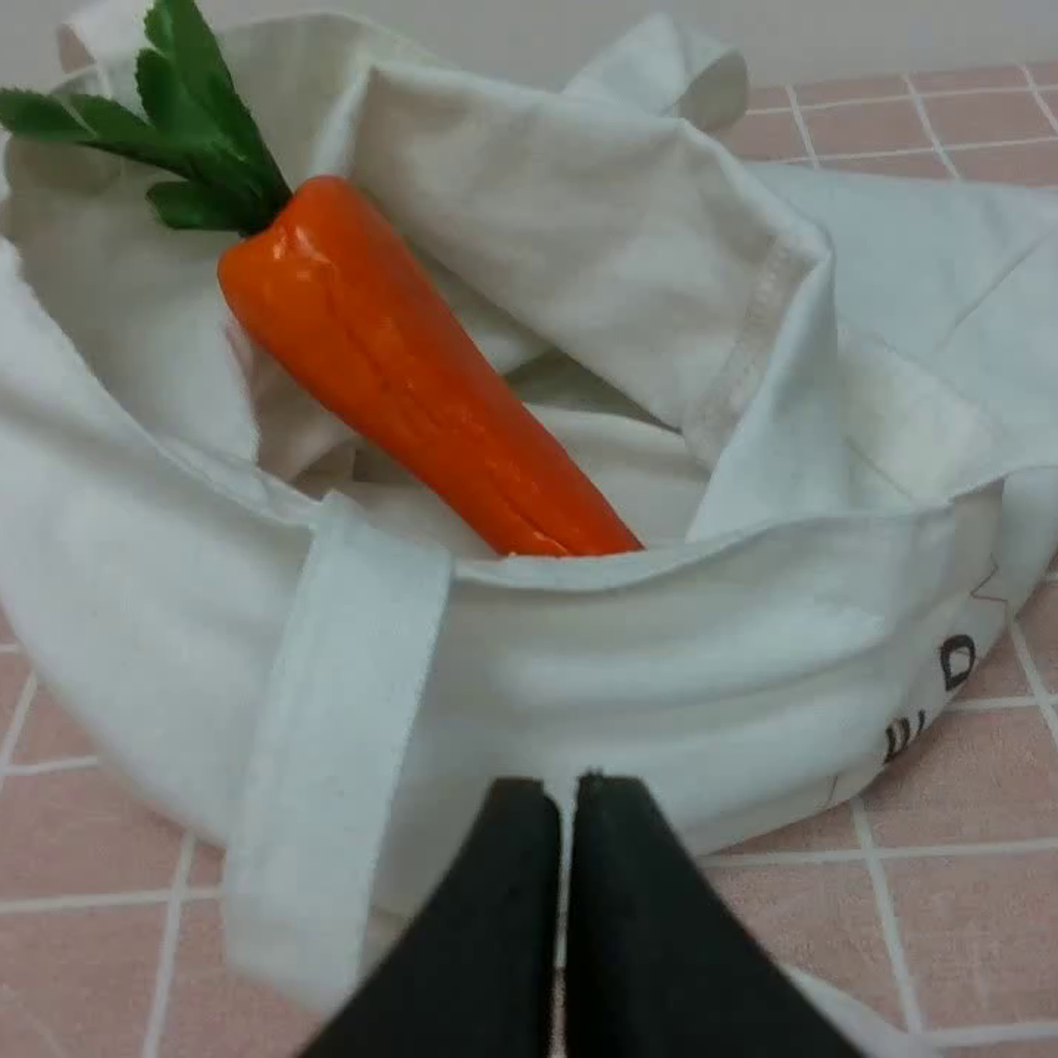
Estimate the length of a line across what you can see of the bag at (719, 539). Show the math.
True size ~ 17.4 cm
Opposite edges: (539, 90), (826, 807)
Size in the image = sqrt((826 - 539)**2 + (807 - 90)**2) = 772 px
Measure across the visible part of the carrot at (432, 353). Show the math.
True size ~ 13.7 cm
Opposite edges: (140, 99), (617, 514)
Size in the image = sqrt((617 - 140)**2 + (514 - 99)**2) = 632 px
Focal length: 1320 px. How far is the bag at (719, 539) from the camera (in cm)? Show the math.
Distance = focal length * true size / size in the image = 1320 * 17.4 / 772 = 29.8 cm
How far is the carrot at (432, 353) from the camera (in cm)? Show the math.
Distance = focal length * true size / size in the image = 1320 * 13.7 / 632 = 28.6 cm
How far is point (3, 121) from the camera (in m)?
0.265
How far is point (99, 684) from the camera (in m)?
0.247
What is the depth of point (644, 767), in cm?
25.4
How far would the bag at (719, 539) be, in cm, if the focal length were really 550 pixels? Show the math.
Distance = focal length * true size / size in the image = 550 * 17.4 / 772 = 12.4 cm
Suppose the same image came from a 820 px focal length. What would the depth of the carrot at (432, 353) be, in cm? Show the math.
Distance = focal length * true size / size in the image = 820 * 13.7 / 632 = 17.8 cm
